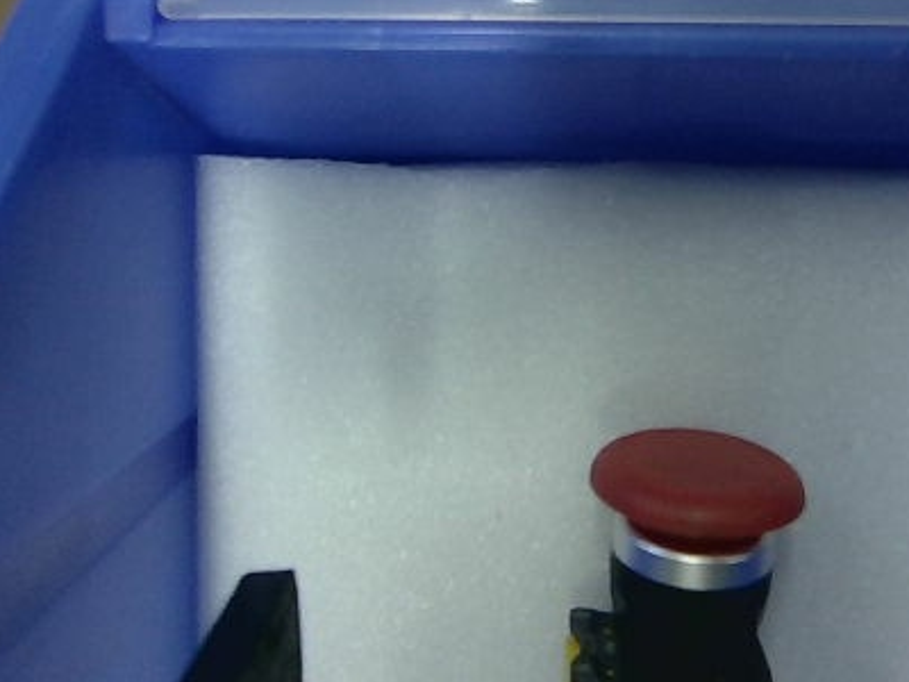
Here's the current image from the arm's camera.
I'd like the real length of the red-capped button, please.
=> 3.6 cm.
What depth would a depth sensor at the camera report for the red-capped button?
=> 17.9 cm.
